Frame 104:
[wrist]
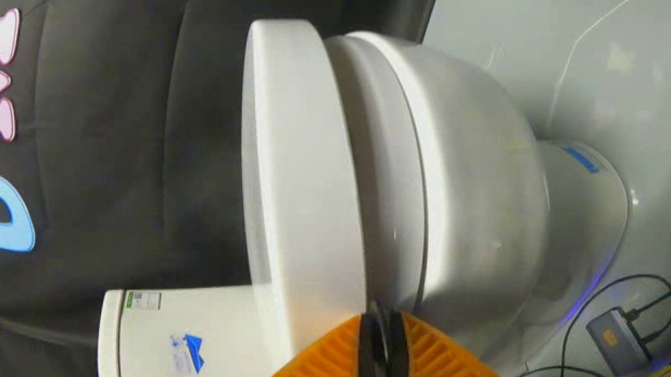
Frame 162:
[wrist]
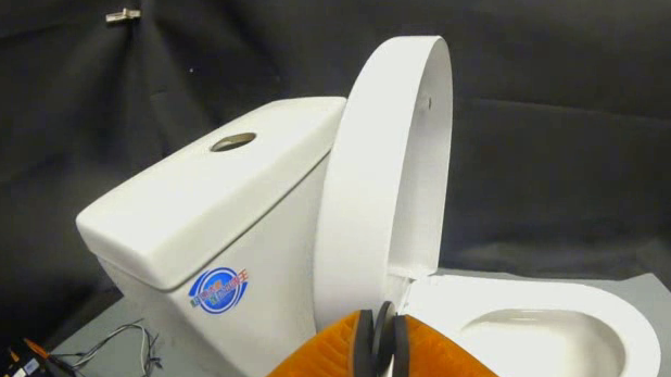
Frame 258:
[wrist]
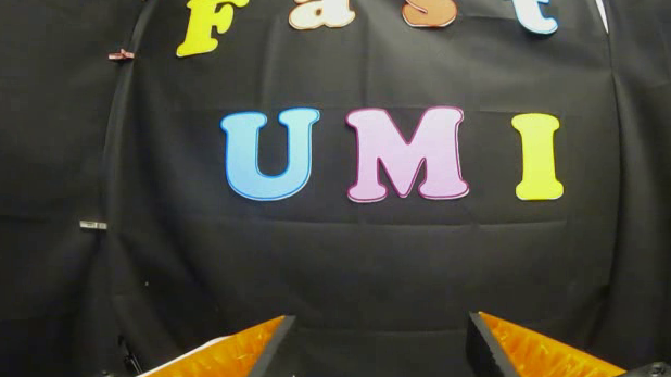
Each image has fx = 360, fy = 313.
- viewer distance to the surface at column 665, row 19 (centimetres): 66.3
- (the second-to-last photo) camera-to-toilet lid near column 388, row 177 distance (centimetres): 13.7
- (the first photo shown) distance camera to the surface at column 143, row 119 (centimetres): 72.8
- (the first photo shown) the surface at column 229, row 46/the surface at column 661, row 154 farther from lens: surface at column 229, row 46
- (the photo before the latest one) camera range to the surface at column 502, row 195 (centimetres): 85.3
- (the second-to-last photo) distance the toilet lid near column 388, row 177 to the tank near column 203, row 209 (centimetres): 14.0
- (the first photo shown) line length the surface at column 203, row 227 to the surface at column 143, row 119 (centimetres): 37.9
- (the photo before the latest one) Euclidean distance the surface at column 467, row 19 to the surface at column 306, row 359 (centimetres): 77.8
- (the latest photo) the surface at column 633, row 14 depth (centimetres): 81.6
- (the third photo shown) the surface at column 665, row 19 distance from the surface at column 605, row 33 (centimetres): 31.1
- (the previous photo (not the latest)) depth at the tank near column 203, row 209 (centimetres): 22.4
